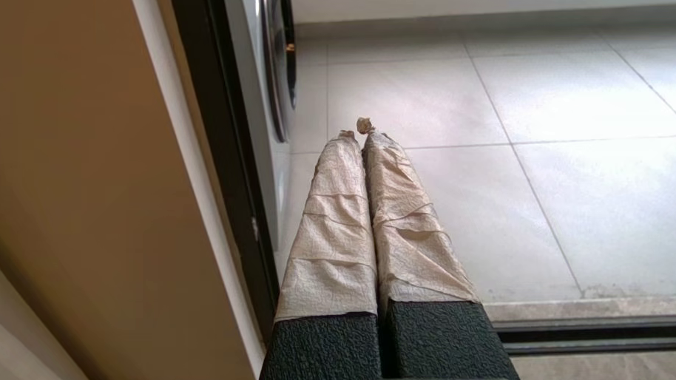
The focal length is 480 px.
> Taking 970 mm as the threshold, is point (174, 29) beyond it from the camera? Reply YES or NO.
NO
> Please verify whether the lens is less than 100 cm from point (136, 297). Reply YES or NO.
YES
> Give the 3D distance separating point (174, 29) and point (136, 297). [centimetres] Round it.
A straight line from point (174, 29) to point (136, 297) would be 40 cm long.
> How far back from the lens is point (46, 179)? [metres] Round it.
Relative to the camera, point (46, 179) sits at a depth of 0.51 m.
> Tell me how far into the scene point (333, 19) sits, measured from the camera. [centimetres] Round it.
Along the camera's viewing axis, point (333, 19) is 213 cm out.
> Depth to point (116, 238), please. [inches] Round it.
Point (116, 238) has a depth from the camera of 23 in.
